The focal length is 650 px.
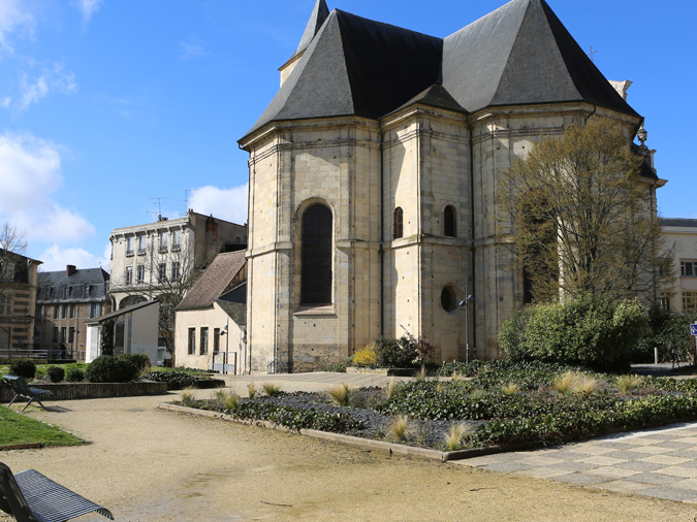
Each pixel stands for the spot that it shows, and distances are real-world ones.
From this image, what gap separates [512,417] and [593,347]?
878cm

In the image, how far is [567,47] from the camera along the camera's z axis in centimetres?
2668

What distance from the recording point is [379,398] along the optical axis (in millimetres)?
13226

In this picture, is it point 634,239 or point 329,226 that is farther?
point 329,226

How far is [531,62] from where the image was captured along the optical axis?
25.7 meters

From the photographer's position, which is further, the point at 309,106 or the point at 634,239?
the point at 309,106

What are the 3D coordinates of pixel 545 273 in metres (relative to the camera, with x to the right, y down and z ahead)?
(6.55, 0.42, 21.51)

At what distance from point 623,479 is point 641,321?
1267cm

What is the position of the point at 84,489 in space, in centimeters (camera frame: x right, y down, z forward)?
(-251, 217, 615)

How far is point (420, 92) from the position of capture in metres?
29.2

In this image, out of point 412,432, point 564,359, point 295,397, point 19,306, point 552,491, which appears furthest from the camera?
point 19,306

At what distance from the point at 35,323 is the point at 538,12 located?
56.0m

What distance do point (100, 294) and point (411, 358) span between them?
4614 cm

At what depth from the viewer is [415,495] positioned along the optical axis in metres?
5.91

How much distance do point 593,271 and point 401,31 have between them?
656 inches

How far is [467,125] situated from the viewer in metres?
25.9

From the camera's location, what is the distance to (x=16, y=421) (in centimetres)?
1079

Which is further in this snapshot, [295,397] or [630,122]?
[630,122]

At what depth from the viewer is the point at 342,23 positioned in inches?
1154

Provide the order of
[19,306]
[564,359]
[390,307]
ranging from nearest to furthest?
[564,359], [390,307], [19,306]

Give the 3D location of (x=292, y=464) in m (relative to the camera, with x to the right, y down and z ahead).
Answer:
(-0.65, 2.39, 7.59)

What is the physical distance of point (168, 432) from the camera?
1029 centimetres

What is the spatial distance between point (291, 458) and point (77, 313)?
59.3 meters
